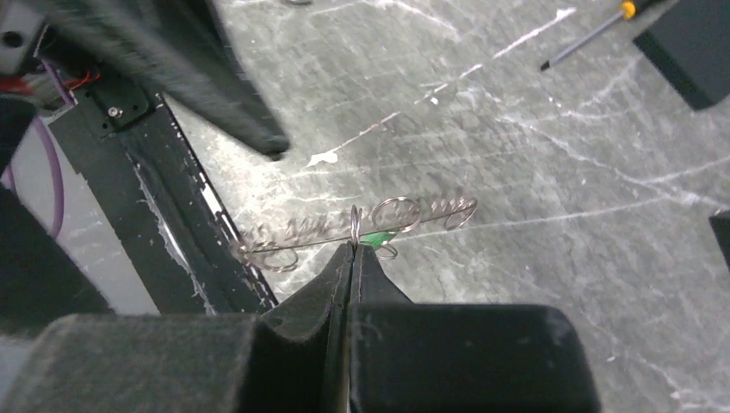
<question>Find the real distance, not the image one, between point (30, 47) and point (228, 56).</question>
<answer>Around 7.4 cm</answer>
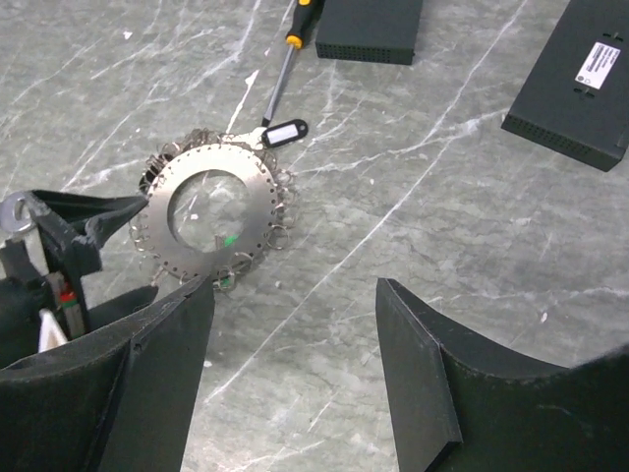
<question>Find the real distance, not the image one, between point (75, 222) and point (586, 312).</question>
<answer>Around 38.8 cm</answer>
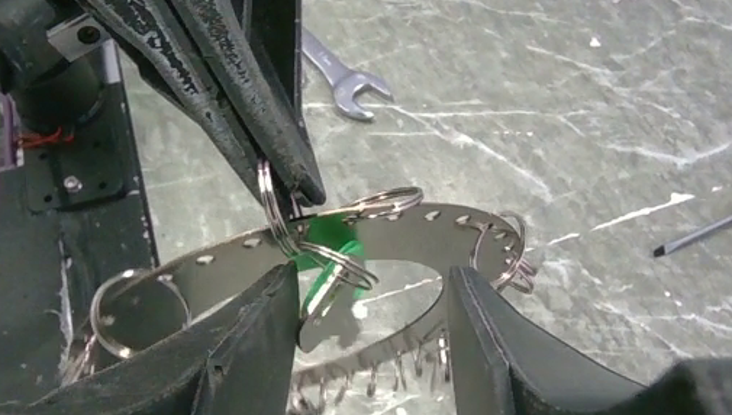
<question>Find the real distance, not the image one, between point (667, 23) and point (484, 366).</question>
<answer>Around 64.0 cm</answer>
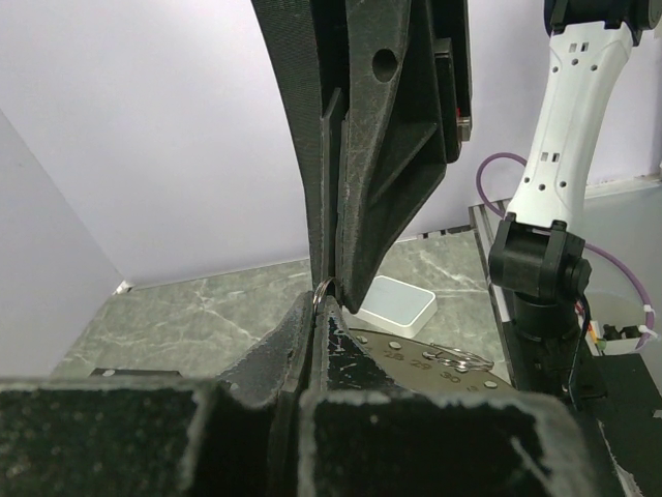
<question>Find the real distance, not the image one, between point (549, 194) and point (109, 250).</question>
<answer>Around 81.0 cm</answer>
